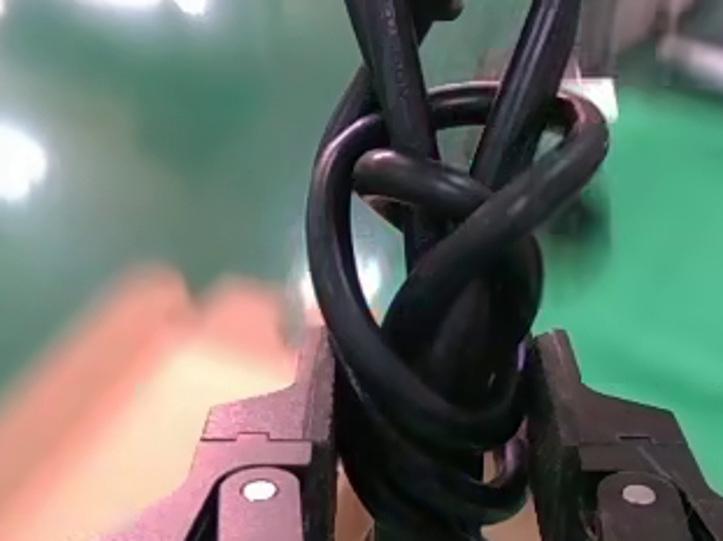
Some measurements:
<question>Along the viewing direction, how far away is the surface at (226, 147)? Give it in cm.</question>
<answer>80.5</answer>
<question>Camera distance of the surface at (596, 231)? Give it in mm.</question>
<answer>745</answer>
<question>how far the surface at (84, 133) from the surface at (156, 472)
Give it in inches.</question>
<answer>13.0</answer>
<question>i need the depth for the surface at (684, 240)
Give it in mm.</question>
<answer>742</answer>
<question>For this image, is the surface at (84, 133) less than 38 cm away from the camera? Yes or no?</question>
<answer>No</answer>
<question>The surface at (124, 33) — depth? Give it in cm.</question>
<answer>90.9</answer>
